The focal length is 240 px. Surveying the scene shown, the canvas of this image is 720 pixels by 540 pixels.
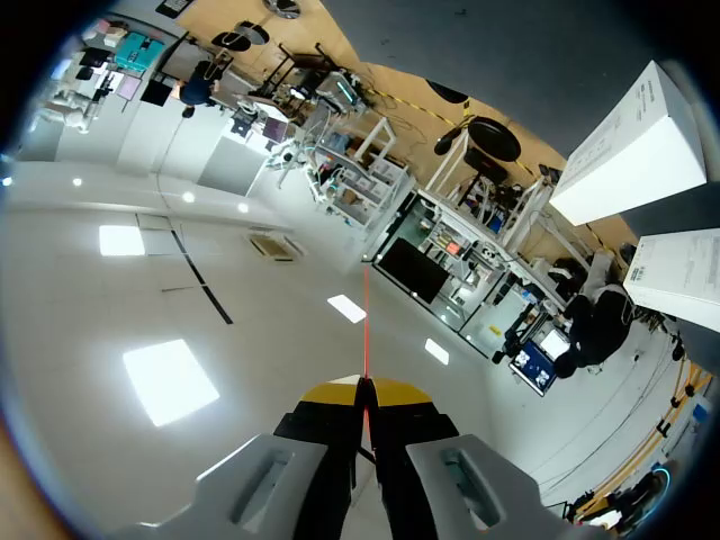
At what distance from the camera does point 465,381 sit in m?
4.079

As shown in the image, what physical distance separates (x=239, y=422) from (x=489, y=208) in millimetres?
3380

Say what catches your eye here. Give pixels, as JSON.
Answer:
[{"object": "thin red tape", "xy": [367, 349]}]

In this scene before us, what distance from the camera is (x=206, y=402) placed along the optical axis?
1.180 metres

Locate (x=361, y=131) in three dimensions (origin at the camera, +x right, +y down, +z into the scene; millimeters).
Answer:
(-79, -2373, 3396)

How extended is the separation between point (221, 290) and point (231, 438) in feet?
5.457

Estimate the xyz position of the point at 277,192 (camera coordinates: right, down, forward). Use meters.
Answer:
(-2.278, -2.106, 5.519)

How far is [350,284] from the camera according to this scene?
493.4 cm

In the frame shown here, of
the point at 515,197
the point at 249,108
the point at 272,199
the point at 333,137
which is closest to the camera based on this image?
the point at 249,108

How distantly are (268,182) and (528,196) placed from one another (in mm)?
5896

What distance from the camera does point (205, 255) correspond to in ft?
8.470

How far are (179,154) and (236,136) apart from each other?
4.758 feet

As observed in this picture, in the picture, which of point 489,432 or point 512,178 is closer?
point 512,178

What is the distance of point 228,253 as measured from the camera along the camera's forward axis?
9.871ft

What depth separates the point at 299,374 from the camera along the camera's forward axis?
2.082 meters

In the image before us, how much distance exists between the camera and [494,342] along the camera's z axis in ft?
18.508

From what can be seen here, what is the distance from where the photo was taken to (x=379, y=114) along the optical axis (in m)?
2.389

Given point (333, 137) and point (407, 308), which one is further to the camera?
point (407, 308)
